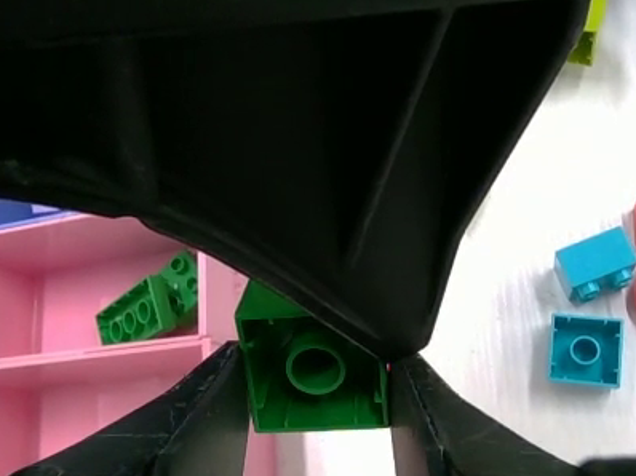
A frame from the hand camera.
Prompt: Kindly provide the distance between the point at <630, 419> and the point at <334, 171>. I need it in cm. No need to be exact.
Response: ~26 centimetres.

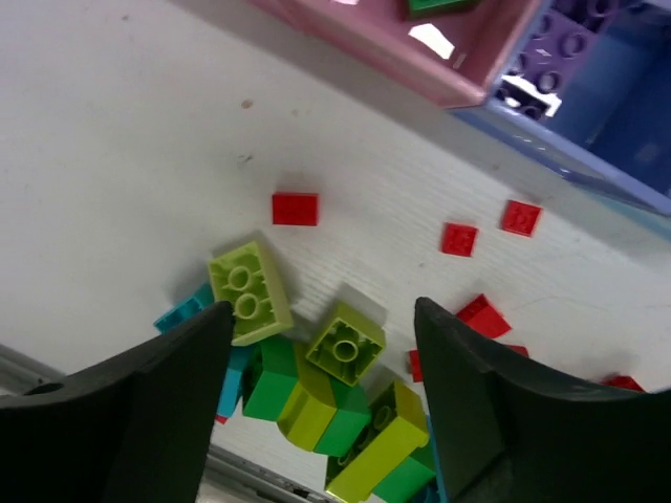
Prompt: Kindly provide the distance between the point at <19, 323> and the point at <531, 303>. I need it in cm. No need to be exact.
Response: ~31 centimetres.

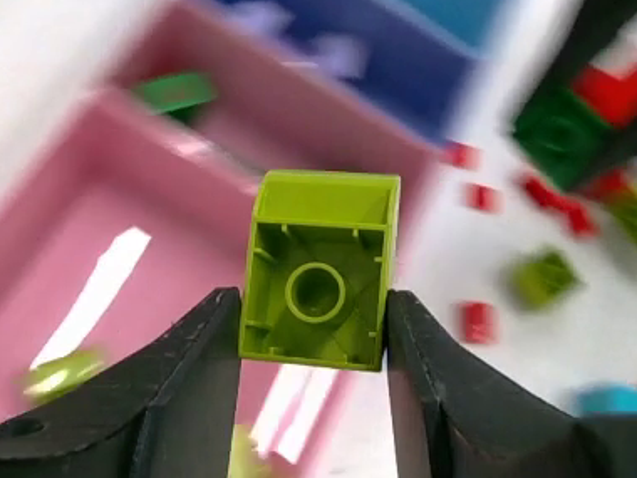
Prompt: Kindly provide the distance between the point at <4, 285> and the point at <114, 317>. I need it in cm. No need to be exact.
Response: ~5 centimetres.

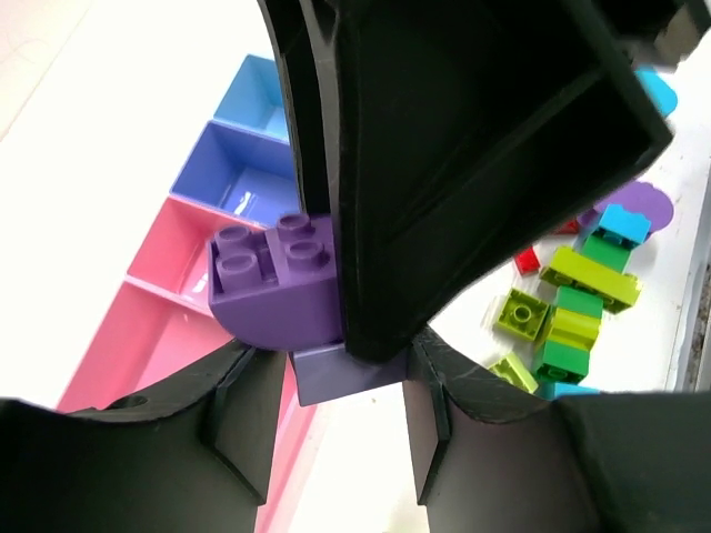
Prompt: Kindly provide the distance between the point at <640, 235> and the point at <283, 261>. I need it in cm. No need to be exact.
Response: ~30 centimetres.

